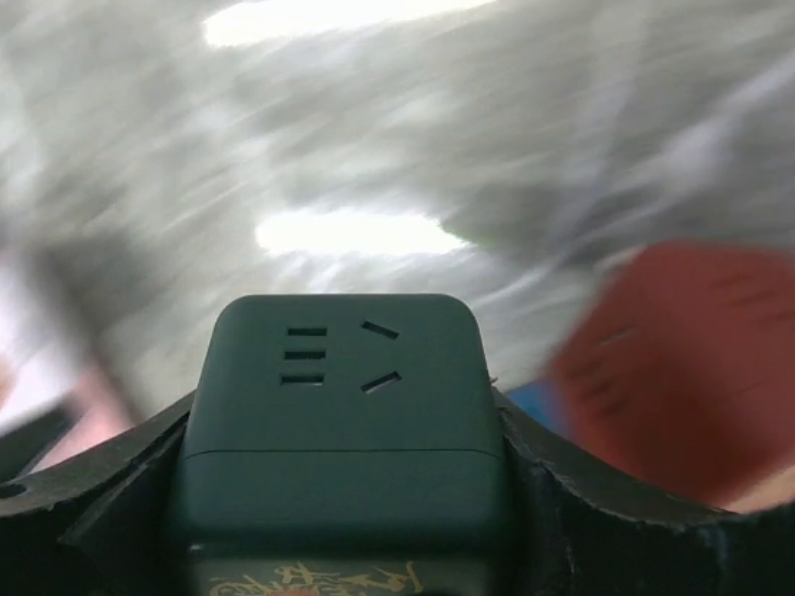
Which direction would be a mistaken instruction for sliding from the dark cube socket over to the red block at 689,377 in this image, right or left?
Left.
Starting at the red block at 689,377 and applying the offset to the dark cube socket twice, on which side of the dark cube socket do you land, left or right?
Left.
